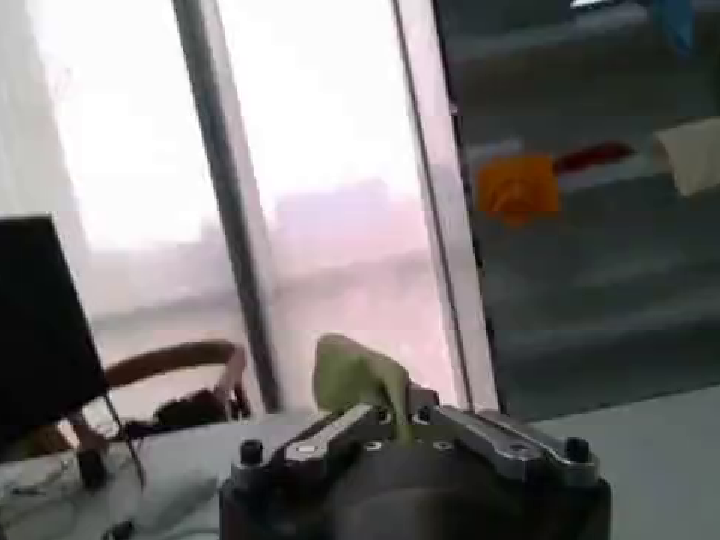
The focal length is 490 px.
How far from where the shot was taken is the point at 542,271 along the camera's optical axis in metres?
1.51

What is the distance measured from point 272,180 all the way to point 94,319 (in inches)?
33.25

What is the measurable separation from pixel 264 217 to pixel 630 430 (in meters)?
1.41

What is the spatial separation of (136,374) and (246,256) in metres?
0.56

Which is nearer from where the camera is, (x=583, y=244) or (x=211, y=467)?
(x=211, y=467)

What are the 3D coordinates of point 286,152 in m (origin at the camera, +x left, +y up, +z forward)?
(0.255, 0.408, 1.718)

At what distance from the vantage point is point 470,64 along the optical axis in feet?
3.93

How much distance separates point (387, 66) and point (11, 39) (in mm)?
1306

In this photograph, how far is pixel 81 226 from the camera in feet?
5.88

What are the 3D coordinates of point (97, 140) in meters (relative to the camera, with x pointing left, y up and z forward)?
(0.931, 0.459, 1.756)

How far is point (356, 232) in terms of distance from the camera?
172.7cm

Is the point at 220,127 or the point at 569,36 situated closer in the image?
the point at 569,36

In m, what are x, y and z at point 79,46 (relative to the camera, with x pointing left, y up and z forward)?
(0.973, 0.774, 1.719)

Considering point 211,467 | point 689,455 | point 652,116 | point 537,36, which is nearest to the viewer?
point 689,455

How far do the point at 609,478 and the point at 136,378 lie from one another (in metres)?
1.63

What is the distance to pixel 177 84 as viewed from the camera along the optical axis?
67.95 inches

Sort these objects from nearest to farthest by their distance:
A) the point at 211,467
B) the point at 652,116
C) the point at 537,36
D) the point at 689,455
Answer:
the point at 689,455, the point at 211,467, the point at 537,36, the point at 652,116

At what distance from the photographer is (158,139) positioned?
1.75 meters

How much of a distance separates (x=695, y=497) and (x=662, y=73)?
1.44 meters

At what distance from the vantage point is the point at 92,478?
686mm

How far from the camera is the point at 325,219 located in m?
1.73

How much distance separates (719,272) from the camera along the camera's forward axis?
1.36 metres

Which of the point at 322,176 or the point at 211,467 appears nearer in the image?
the point at 211,467
